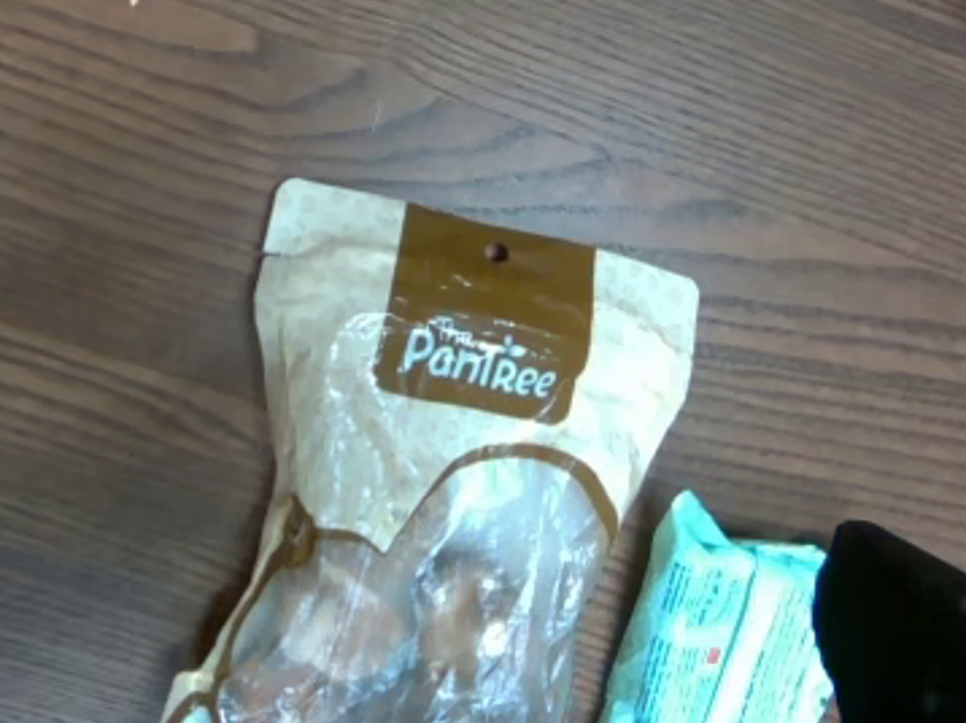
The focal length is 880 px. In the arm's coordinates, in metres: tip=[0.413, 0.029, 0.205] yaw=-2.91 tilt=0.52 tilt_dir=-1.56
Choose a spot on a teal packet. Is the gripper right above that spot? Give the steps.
Teal packet: pixel (721, 670)
Going straight down, the gripper lands at: (317, 385)
Offset right in the image ≈ 0.135 m
Offset up in the image ≈ -0.095 m
Image right, in the arm's axes = (cos(yaw), sin(yaw)) = (cos(-2.91), sin(-2.91)) = (-0.973, -0.230)
Image up, in the arm's axes = (-sin(yaw), cos(yaw)) = (0.230, -0.973)
Move = offset right × image right + offset up × image up = 0.135 × (-0.973, -0.230) + (-0.095) × (0.230, -0.973) = (-0.153, 0.061) m
Target = tip + move = (0.413, 0.029) + (-0.153, 0.061) = (0.260, 0.090) m
Length of the move = √((-0.153)² + 0.061²) = 0.165 m
Lined up (within 0.02 m)? 0.165 ≥ 0.02, so no
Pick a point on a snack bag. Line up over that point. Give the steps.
Snack bag: pixel (481, 346)
Going straight down, the gripper lands at: (317, 385)
Offset right in the image ≈ 0.052 m
Offset up in the image ≈ 0.012 m
Image right, in the arm's axes = (cos(yaw), sin(yaw)) = (cos(-2.91), sin(-2.91)) = (-0.973, -0.230)
Image up, in the arm's axes = (-sin(yaw), cos(yaw)) = (0.230, -0.973)
Move = offset right × image right + offset up × image up = 0.052 × (-0.973, -0.230) + 0.012 × (0.230, -0.973) = (-0.048, -0.024) m
Target = tip + move = (0.413, 0.029) + (-0.048, -0.024) = (0.365, 0.005) m
Length of the move = √((-0.048)² + (-0.024)²) = 0.054 m
Already lined up (within 0.02 m)? 0.054 ≥ 0.02, so no
